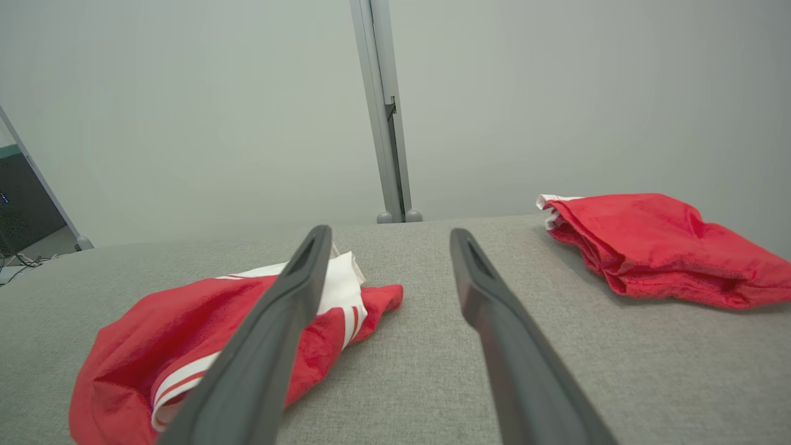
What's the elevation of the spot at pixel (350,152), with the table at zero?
about 1.4 inches
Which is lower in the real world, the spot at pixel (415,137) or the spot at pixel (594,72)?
the spot at pixel (415,137)
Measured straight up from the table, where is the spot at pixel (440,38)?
about 9.1 inches
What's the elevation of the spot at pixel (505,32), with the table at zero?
about 8.9 inches
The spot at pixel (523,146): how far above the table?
about 0.8 inches
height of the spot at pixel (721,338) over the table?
about 0.0 inches
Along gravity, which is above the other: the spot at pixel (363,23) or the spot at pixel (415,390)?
the spot at pixel (363,23)
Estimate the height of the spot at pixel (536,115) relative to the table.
about 3.1 inches
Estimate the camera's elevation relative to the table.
about 7.4 inches
